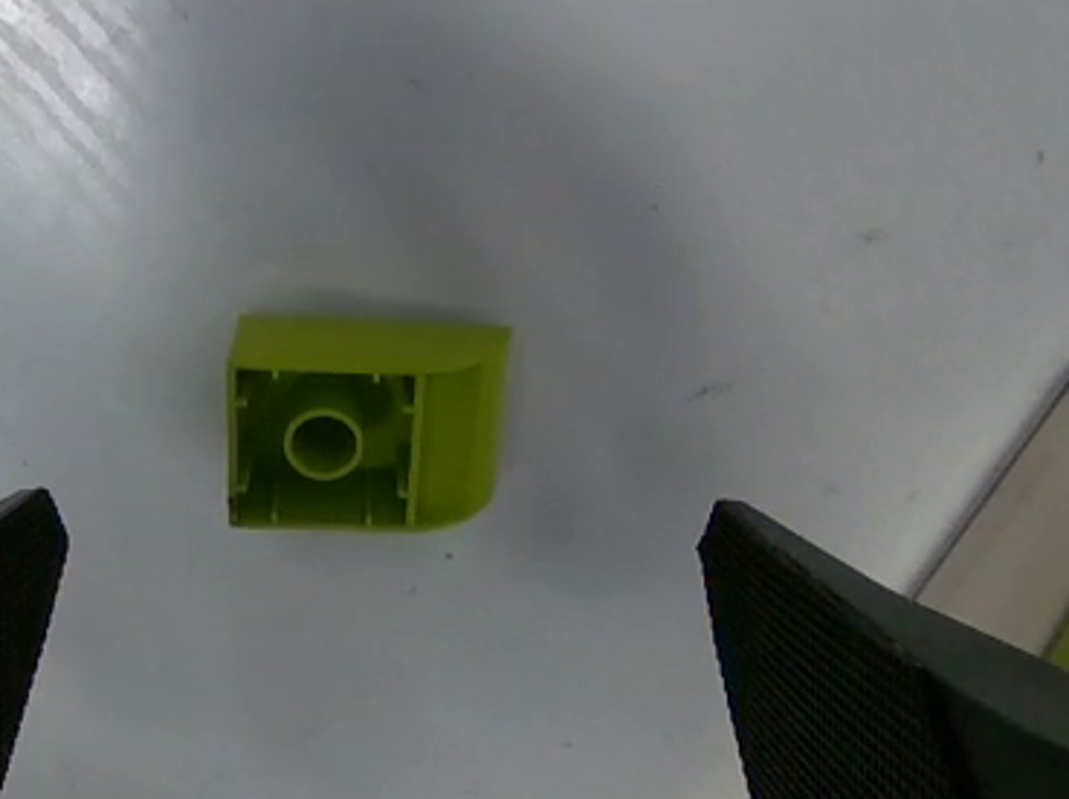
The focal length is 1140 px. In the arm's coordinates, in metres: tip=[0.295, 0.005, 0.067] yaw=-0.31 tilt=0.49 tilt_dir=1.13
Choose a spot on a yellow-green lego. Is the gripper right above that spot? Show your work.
Yellow-green lego: at (363, 424)
Spot straight below the gripper: (370, 392)
Gap right in the picture ≈ 0.000 m
Gap up in the picture ≈ -0.005 m
Picture right, in the arm's axes = (cos(yaw), sin(yaw)) = (cos(-0.31), sin(-0.31)) = (0.952, -0.305)
Picture up, in the arm's axes = (-sin(yaw), cos(yaw)) = (0.305, 0.952)
Move = gap right × picture right + gap up × picture up = 0.000 × (0.952, -0.305) + (-0.005) × (0.305, 0.952) = (-0.002, -0.005) m
Goal = tip + move = (0.295, 0.005) + (-0.002, -0.005) = (0.293, 0.000) m
Distance to move = √((-0.002)² + (-0.005)²) = 0.005 m
Lined up (within 0.02 m)? 0.005 < 0.02, so yes
